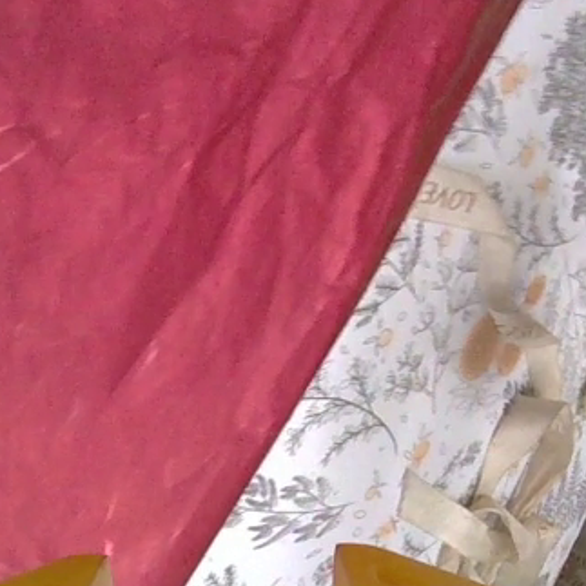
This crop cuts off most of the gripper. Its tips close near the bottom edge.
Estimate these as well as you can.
- fingertips to the strip seen at column 463, row 200: 27.7 centimetres
